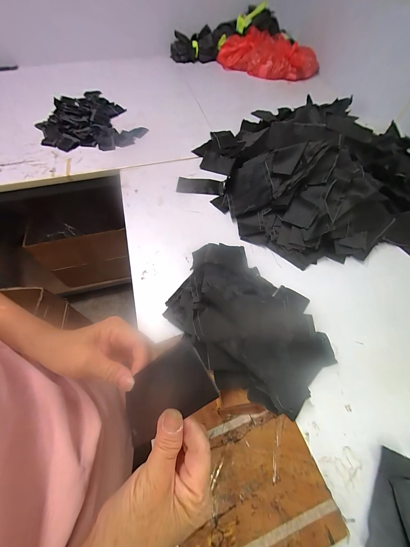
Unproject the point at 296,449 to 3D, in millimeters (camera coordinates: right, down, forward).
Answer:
(116, 222, 273)

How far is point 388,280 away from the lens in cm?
41.1

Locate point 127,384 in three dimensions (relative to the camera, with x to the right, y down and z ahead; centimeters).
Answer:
(-7.5, 10.7, 20.9)

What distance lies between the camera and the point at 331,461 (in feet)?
0.901

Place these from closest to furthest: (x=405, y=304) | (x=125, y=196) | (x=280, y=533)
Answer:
(x=280, y=533) < (x=405, y=304) < (x=125, y=196)

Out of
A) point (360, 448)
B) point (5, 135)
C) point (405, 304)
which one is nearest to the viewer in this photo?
point (360, 448)

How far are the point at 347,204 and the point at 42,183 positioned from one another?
74.4cm

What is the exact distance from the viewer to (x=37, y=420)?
0.206m

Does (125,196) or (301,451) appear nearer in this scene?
(301,451)

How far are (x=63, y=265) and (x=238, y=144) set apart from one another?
810 mm

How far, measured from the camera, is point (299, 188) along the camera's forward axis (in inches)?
17.12

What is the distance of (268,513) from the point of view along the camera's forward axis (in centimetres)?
24.3

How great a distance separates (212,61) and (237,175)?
1.024 meters

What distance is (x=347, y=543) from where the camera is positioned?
23.7 centimetres

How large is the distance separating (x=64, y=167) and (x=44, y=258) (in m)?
0.435

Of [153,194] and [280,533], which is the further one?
[153,194]

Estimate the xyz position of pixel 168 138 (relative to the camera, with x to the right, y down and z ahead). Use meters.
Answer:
(-0.133, -0.485, 0.778)

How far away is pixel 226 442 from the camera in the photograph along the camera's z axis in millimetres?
276

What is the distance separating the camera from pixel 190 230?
0.472 m

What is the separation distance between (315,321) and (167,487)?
12.18 inches

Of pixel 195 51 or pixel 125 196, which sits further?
pixel 195 51

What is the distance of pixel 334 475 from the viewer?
10.56 inches

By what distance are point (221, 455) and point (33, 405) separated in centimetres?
21.9
